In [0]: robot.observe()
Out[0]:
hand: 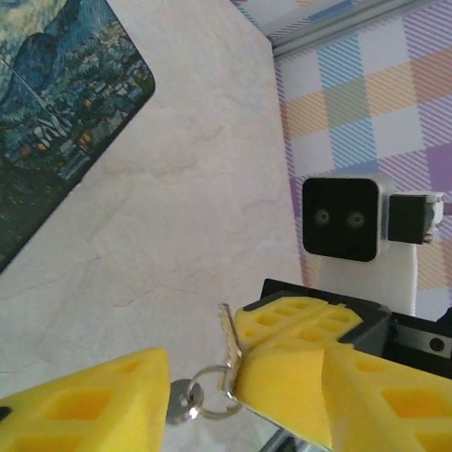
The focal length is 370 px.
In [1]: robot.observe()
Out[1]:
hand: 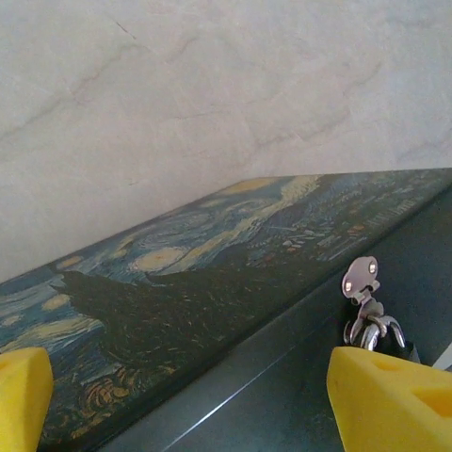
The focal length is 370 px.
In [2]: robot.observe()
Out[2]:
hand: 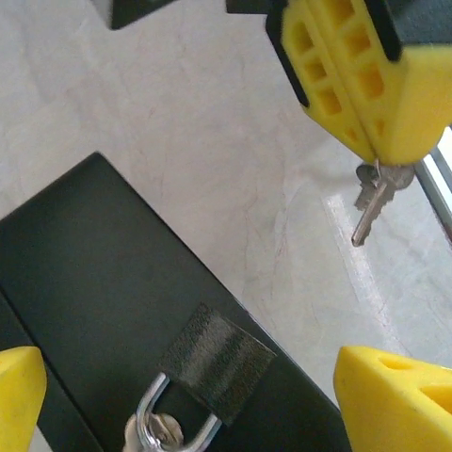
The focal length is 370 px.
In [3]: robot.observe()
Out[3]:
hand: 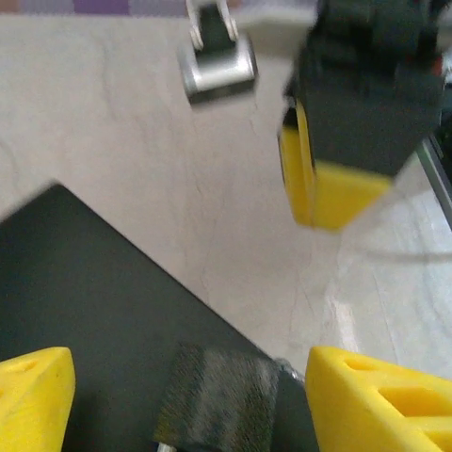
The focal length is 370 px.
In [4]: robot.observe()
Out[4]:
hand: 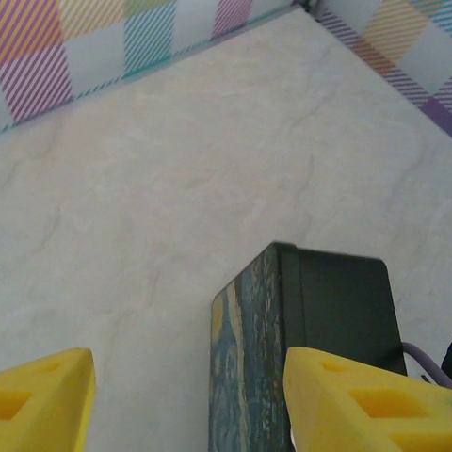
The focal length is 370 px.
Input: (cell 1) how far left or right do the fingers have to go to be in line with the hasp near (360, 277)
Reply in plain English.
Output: The left-right offset of the hasp near (360, 277) with respect to the end effector is 6.3 cm to the right.
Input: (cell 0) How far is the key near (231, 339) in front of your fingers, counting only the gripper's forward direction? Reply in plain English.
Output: Counting only the direction the gripper points, the key near (231, 339) is ahead of the jaw tips by 3.0 cm.
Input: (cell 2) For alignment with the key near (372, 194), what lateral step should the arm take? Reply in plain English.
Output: Compared with the fingertips, the key near (372, 194) sits off to the side by 6.2 cm to the right.
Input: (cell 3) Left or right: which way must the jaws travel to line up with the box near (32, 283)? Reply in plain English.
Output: Relative to my fingers, the box near (32, 283) is on my left.
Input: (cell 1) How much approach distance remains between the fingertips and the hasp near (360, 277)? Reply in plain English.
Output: The along-axis distance from the fingertips to the hasp near (360, 277) works out to 4.5 cm.
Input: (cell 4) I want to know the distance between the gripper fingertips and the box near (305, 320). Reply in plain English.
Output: Measured from the fingertips, the box near (305, 320) is 16.4 cm away.
